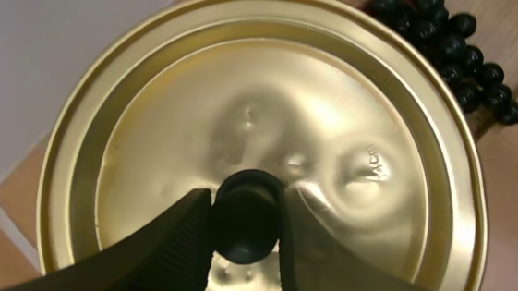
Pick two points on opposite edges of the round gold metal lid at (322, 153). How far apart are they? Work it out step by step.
True size ≈ 16.0 cm
Edges: (60, 115), (481, 176)
Size in pixels = √((481 - 60)² + (176 - 115)²) = 425 px
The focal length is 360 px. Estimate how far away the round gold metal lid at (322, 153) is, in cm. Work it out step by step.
Depth = focal length × true size / size in pixels = 360 × 16.0 / 425 = 13.6 cm
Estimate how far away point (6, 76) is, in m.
0.378
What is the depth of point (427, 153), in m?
0.134
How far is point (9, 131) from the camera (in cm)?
36.6
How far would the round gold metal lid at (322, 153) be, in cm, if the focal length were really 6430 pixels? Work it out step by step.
Depth = focal length × true size / size in pixels = 6430 × 16.0 / 425 = 242.1 cm
